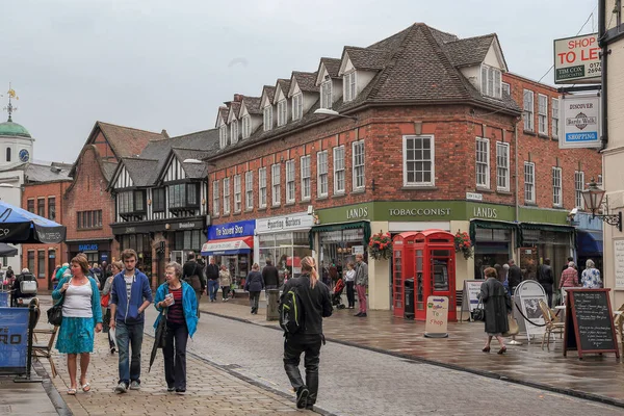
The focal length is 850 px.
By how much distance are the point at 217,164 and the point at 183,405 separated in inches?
1412

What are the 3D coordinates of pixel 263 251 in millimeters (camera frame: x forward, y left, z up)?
(40094, 2278, -2033)

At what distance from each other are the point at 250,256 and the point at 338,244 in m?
9.30

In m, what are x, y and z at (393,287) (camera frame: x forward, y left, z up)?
(26.45, -2.54, -2.47)

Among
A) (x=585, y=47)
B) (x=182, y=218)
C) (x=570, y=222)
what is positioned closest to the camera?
(x=585, y=47)

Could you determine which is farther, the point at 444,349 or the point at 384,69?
the point at 384,69

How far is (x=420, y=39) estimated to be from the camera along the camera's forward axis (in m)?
33.2

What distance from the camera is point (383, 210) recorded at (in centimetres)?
3038

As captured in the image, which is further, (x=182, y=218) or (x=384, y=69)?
(x=182, y=218)

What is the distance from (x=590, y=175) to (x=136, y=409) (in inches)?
1310

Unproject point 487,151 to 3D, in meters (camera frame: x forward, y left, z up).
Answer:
(31.86, -6.56, 2.12)

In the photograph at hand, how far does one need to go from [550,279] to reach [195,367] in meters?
16.1

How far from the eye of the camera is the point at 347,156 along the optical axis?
32312 millimetres

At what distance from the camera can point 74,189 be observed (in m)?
62.7

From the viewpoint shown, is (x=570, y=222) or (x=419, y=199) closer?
(x=419, y=199)

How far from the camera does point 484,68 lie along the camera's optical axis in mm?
32062

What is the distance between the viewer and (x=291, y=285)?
10.2 meters

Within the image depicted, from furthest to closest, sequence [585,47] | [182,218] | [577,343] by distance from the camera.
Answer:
[182,218] > [585,47] > [577,343]

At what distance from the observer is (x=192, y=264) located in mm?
21828

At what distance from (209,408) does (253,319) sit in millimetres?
15960

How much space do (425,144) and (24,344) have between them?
817 inches

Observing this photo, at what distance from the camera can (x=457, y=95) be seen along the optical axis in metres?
30.2

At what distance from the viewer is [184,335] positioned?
1089 cm
